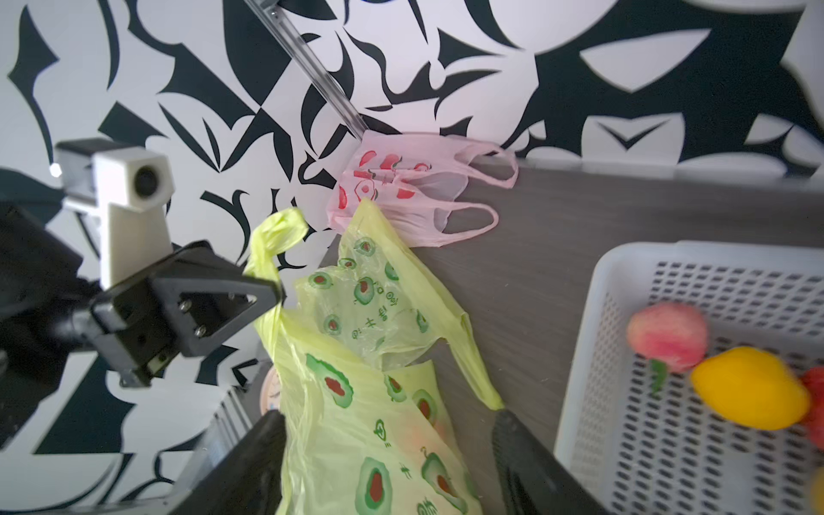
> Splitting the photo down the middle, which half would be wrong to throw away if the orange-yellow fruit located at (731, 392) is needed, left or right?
right
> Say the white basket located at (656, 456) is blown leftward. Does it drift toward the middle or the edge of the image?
the middle
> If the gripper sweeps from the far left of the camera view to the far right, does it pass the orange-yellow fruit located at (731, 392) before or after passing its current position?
after
